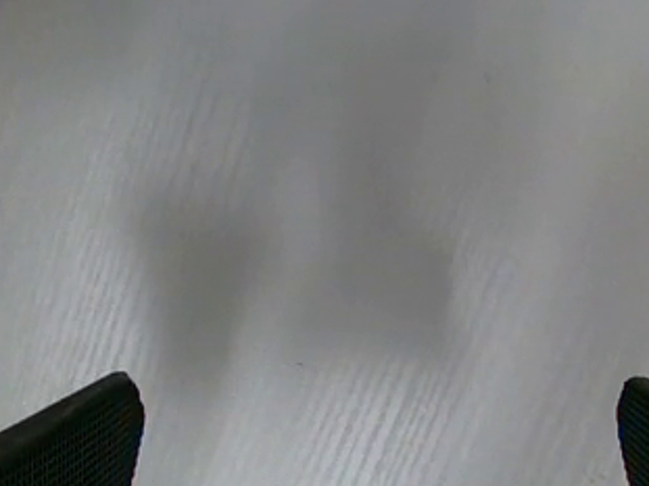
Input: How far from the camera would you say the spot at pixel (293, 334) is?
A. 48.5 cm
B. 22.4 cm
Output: B
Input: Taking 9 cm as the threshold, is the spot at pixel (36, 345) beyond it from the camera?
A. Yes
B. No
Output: A
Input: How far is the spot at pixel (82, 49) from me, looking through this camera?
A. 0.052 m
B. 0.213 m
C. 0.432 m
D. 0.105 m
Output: B
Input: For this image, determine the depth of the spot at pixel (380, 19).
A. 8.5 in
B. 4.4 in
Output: A
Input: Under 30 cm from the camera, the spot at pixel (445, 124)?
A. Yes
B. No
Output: A
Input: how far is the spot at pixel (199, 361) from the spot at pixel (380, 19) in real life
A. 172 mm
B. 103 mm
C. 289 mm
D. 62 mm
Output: B
